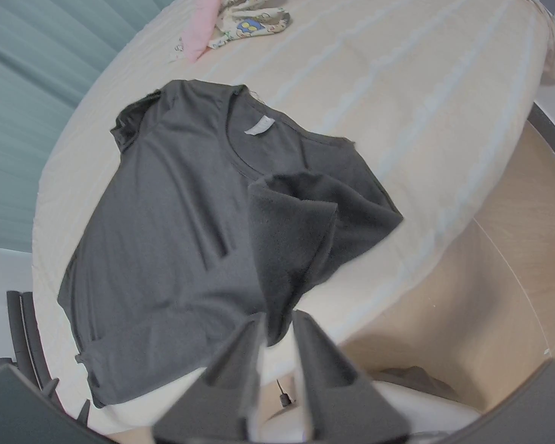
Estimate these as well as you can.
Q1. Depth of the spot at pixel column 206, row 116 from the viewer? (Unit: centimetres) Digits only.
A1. 23.4

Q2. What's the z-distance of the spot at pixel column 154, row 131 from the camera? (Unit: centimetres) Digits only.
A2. 27.1

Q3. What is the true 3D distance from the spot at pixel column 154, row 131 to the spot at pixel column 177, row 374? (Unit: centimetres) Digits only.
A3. 35.4

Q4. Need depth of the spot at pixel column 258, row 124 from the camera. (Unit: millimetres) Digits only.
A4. 204

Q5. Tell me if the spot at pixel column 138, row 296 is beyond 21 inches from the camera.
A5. no

